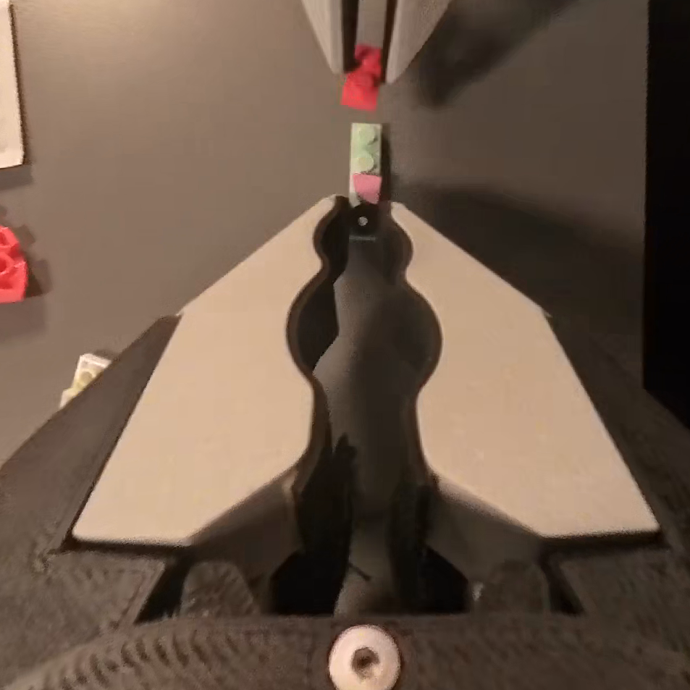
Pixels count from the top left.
Along the camera's viewing axis, the spot at 395,255 is 4.9 inches out.
A straight line from the spot at 268,138 to the spot at 255,207 would be 0.8 inches long.
With the spot at 75,615 set to zero depth, the spot at 572,333 sits at 1.2 inches.
The distance from the camera to the spot at 115,416 comes out to 3.2 inches.
The real-world distance between the spot at 572,333 and the spot at 115,416 is approximately 2.7 inches.
The scene depth at the spot at 268,138 is 6.1 inches.
The spot at 662,373 appears at a camera distance of 9.1 inches.
